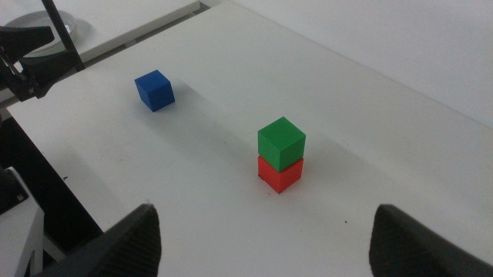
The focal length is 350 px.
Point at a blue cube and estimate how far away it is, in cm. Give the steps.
Location: (155, 90)
Edges: (147, 73), (163, 107)
Size in pixels = √((163 - 147)² + (107 - 73)²) = 38 px
Physical size ≈ 6.9 cm
Distance = focal length × physical size / size in pixels = 350 × 6.9 / 38 = 63.6 cm
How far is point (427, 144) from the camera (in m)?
0.610
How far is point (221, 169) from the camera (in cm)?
58.3
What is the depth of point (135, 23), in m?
0.878
